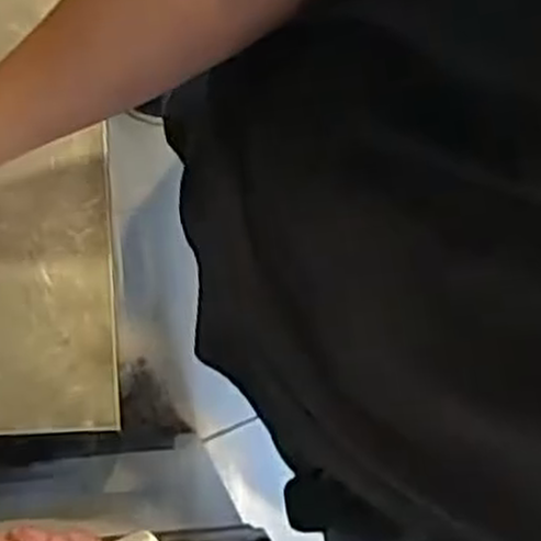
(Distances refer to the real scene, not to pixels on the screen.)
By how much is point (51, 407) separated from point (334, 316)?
0.350 meters

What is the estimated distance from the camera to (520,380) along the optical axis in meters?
0.291

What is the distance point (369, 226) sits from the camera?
13.20 inches

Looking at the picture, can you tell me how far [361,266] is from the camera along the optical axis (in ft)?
1.120

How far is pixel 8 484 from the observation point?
94.4 cm

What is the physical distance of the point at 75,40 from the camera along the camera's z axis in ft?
1.404

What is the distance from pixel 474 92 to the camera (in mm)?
267

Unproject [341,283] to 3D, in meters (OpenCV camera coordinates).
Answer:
(0.027, 0.004, 0.352)

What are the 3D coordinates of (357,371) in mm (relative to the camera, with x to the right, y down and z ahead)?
(32, 38, 356)

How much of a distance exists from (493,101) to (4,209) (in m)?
0.491

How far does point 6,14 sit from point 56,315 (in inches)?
10.47

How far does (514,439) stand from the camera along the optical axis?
0.303 meters

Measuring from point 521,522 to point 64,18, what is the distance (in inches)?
12.12

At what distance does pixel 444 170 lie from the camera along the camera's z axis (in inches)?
11.46

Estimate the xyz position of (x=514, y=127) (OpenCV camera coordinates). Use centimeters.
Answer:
(6.8, -4.1, 25.6)

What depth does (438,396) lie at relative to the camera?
324mm
